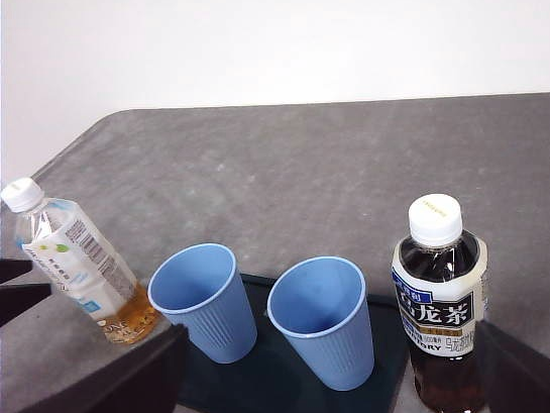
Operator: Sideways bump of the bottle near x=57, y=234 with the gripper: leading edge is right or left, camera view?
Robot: left
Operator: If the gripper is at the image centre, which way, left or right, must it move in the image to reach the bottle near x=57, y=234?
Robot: left
